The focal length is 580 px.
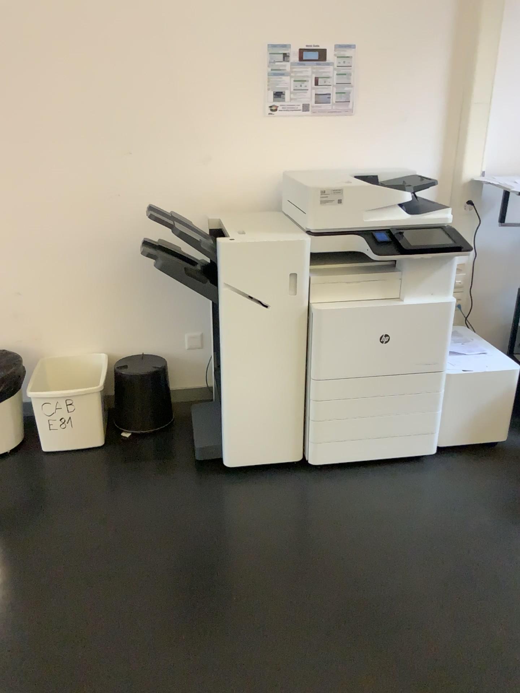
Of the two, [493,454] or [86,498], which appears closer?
[86,498]

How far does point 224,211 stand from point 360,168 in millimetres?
687

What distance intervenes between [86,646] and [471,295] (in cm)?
259

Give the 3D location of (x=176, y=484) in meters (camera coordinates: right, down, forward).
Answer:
(-0.34, 0.61, 2.39)

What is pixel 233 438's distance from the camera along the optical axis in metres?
2.39

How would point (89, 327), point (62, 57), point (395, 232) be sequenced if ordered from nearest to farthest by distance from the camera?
point (395, 232) → point (62, 57) → point (89, 327)

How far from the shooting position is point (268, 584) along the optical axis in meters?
1.88

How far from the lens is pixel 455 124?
9.21 ft

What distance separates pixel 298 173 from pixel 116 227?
0.89 m

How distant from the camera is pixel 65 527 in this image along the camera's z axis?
214cm

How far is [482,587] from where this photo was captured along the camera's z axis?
188cm

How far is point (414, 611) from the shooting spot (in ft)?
5.86

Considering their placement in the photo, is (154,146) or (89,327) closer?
(154,146)

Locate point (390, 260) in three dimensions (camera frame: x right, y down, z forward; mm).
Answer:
(518, -312, 2277)

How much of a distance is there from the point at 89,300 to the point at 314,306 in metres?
1.19

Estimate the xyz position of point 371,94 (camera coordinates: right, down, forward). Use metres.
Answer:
(0.52, -1.14, 2.68)

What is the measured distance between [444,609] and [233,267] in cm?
134

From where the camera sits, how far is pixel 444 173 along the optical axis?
287 cm

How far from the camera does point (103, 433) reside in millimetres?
2826

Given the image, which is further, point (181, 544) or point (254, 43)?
point (254, 43)

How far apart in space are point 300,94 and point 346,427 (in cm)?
151

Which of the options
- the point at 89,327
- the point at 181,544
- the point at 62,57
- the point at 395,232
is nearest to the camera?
the point at 181,544

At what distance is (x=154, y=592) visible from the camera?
185 cm
